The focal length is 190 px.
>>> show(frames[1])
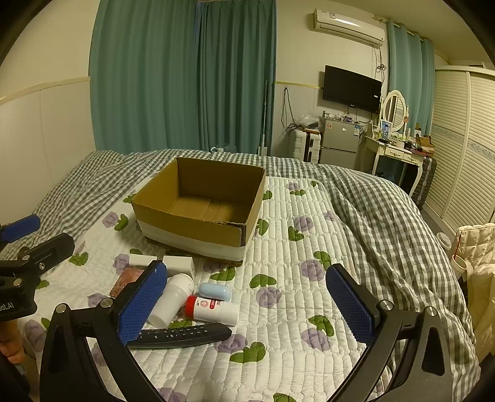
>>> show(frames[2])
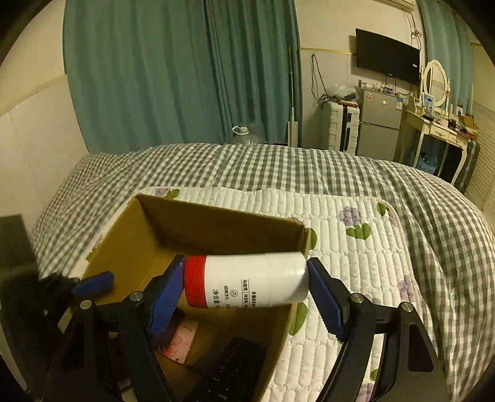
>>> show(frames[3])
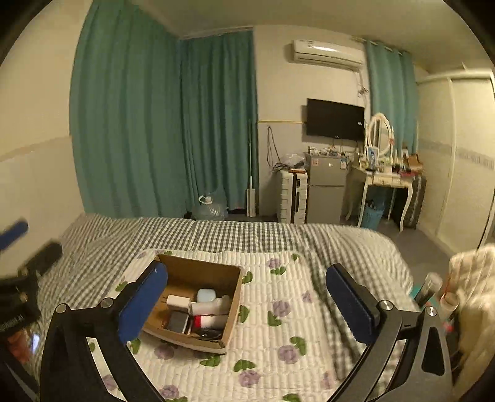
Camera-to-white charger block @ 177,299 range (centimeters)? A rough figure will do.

37 centimetres

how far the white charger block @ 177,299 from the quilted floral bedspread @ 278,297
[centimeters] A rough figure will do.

25 centimetres

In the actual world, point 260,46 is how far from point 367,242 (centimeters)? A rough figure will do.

240 centimetres

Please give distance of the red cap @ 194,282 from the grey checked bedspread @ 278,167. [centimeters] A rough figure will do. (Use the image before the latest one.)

34 centimetres

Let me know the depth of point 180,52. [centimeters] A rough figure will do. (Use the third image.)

171 centimetres

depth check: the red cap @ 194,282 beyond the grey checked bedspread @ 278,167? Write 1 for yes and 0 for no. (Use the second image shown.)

0

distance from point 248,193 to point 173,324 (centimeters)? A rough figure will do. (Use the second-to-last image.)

26 centimetres

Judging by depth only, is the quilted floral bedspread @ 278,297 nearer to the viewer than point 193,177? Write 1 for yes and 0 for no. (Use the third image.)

1

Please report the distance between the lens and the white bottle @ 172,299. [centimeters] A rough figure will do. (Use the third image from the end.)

24 centimetres

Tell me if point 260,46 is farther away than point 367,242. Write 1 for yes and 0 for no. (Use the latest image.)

1

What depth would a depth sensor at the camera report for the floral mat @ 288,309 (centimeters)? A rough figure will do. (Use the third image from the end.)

26 centimetres

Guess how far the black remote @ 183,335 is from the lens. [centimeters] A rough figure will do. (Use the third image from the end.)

18 centimetres

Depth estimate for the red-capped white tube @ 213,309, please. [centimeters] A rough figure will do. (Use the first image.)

24 centimetres

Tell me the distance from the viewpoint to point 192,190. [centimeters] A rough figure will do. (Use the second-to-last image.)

38 centimetres

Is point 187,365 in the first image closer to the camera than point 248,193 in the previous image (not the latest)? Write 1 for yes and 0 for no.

1

